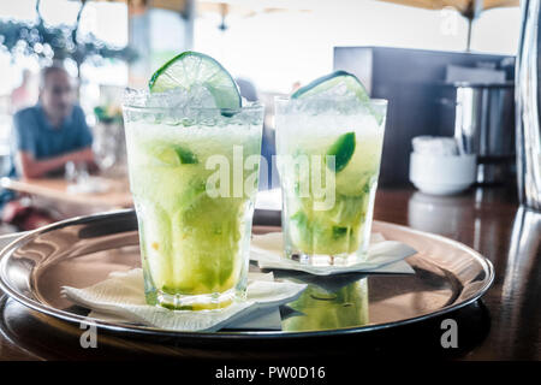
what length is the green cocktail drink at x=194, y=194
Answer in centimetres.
17 centimetres
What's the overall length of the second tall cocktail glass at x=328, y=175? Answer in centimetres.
13 centimetres
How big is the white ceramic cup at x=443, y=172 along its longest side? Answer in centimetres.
7 centimetres
